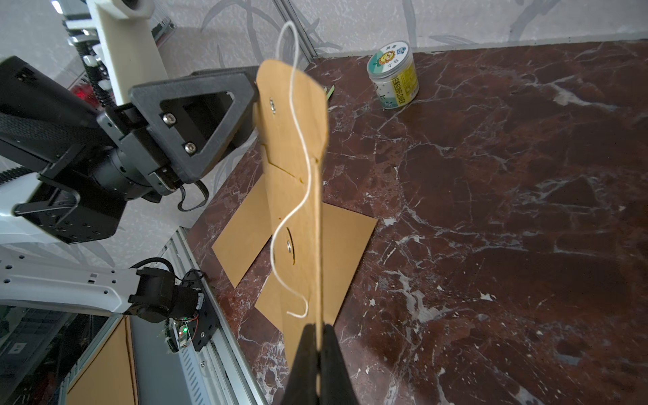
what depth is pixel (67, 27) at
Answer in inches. 6.2 inches
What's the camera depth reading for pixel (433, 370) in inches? 10.8 inches
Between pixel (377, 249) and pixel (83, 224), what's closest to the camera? Pixel (83, 224)
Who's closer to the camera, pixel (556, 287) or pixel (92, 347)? Pixel (556, 287)
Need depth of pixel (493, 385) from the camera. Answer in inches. 9.6 inches
